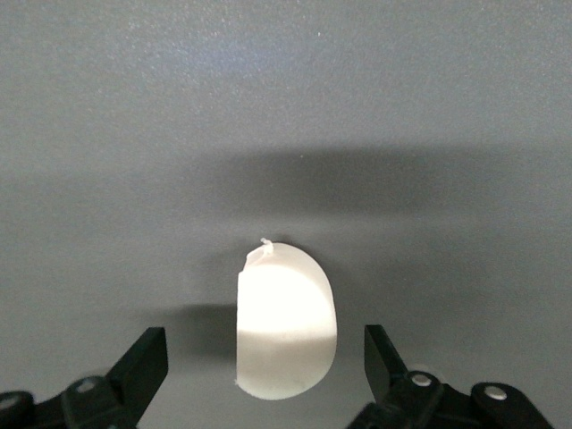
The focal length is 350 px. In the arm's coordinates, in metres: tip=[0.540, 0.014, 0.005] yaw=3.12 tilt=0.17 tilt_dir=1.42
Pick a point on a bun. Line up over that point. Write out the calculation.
Bun: at (286, 328)
Spot straight below the gripper: (267, 349)
Offset right in the picture ≈ 0.010 m
Offset up in the picture ≈ 0.026 m
Picture right, in the arm's axes = (cos(yaw), sin(yaw)) = (cos(3.12), sin(3.12)) = (-1.000, 0.022)
Picture up, in the arm's axes = (-sin(yaw), cos(yaw)) = (-0.022, -1.000)
Move = offset right × picture right + offset up × picture up = 0.010 × (-1.000, 0.022) + 0.026 × (-0.022, -1.000) = (-0.011, -0.026) m
New position = tip + move = (0.540, 0.014) + (-0.011, -0.026) = (0.529, -0.012) m
Distance to move = √((-0.011)² + (-0.026)²) = 0.028 m
Lined up already (within 0.02 m)? 0.028 ≥ 0.02, so no
